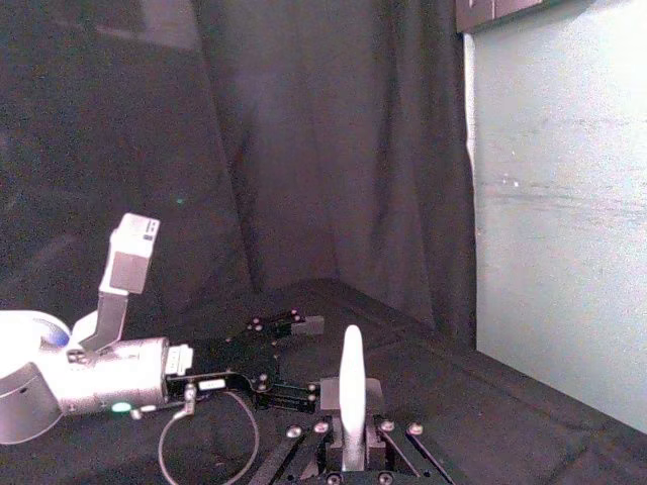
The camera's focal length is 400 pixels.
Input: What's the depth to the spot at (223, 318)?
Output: ~74.7 centimeters
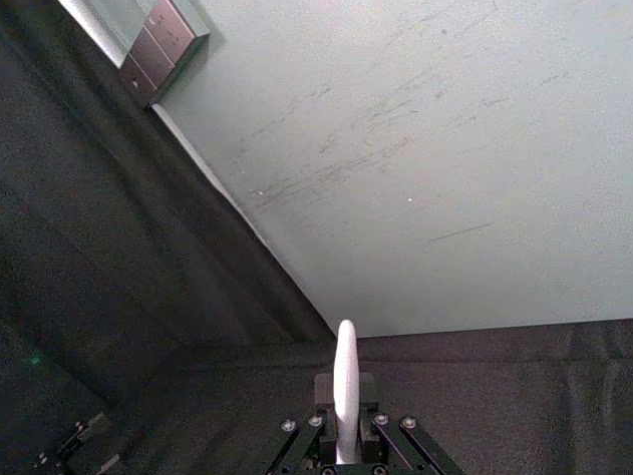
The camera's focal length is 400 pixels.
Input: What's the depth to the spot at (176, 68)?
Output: ~75.7 centimeters
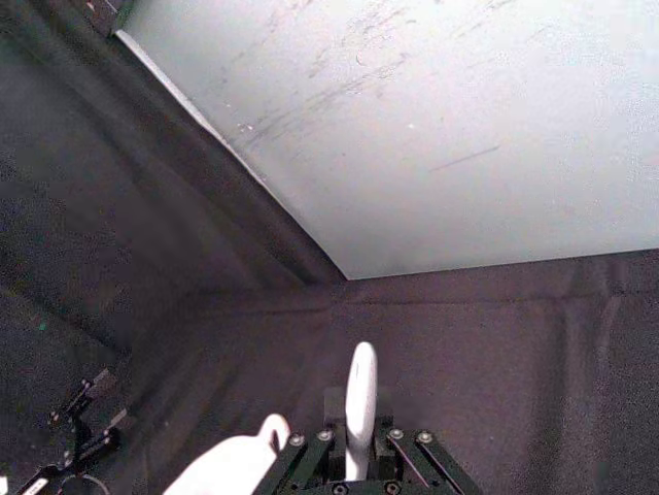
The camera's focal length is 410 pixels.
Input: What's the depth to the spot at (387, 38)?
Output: ~57.4 centimeters
